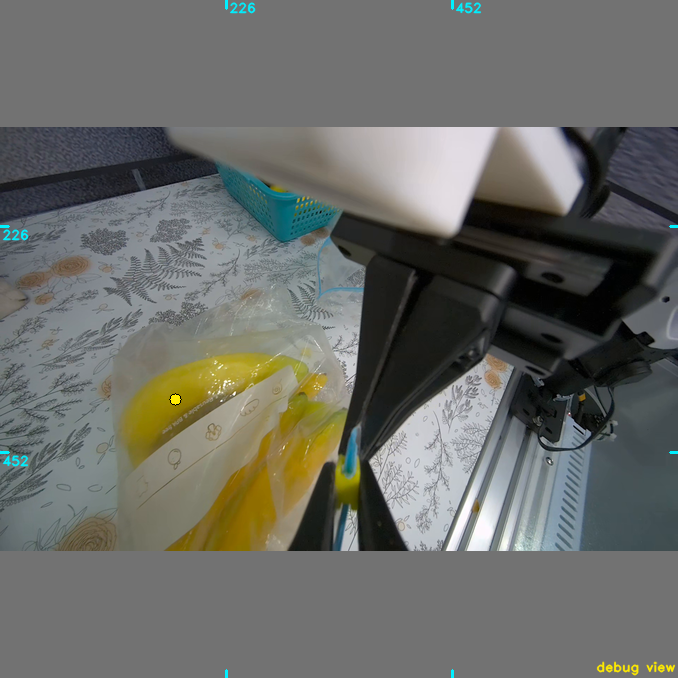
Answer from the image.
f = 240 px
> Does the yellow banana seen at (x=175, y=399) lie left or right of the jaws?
The yellow banana seen at (x=175, y=399) is positioned to the gripper's left.
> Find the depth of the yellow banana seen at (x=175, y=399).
The range from the camera to the yellow banana seen at (x=175, y=399) is 18.4 centimeters.
